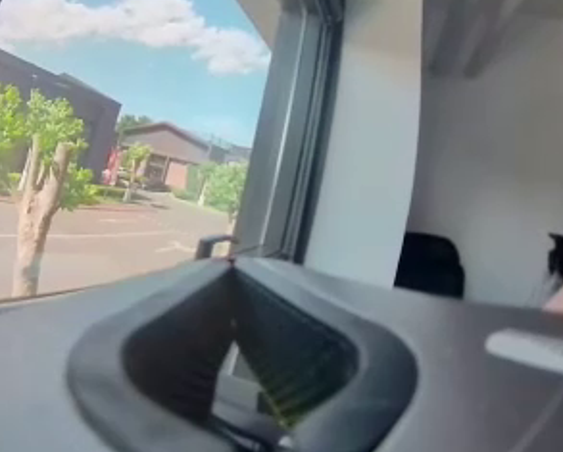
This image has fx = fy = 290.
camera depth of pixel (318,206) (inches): 31.5
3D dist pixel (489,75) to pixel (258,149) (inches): 63.8
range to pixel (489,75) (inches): 57.6
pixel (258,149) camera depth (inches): 30.4
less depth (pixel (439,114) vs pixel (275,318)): pixel (275,318)
